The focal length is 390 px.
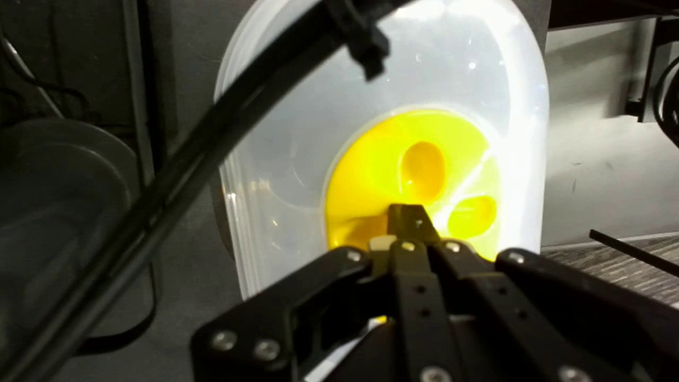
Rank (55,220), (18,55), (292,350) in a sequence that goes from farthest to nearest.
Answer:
(18,55) > (55,220) > (292,350)

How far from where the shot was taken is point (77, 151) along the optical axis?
19.3 cm

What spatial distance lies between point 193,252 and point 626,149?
1.613m

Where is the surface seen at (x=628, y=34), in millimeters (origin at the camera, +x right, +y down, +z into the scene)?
(952, -518, 1284)

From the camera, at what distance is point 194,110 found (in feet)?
0.826

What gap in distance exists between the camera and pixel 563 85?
50.73 inches

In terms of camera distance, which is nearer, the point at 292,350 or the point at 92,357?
the point at 292,350

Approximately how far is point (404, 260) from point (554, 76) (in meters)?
1.398

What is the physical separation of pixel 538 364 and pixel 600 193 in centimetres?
164.9

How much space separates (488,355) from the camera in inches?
3.35

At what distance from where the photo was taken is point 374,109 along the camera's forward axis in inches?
7.56

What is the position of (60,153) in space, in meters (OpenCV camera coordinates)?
(-0.136, -0.018, 0.190)

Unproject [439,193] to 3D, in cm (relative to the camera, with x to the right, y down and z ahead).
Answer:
(4.7, 0.1, 18.3)

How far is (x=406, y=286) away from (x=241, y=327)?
0.135 ft

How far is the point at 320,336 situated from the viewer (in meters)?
0.106

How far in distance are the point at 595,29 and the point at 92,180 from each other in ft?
4.960

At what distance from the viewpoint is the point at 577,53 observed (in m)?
1.265

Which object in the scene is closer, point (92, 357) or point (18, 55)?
point (18, 55)

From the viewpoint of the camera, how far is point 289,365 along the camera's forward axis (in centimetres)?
8.6

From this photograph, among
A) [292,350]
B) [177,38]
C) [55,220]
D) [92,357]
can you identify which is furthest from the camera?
[92,357]

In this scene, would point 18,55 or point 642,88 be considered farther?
point 642,88

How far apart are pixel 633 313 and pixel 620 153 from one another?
1617 mm

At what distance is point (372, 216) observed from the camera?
0.588ft
